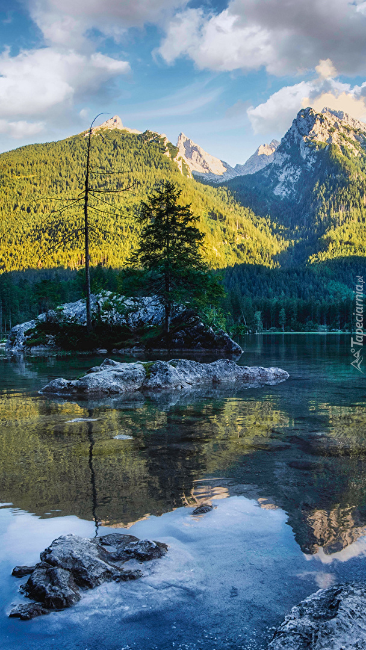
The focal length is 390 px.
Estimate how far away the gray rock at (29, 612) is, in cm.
277.7
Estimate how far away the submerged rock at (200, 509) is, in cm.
452.0
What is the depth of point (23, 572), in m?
3.258
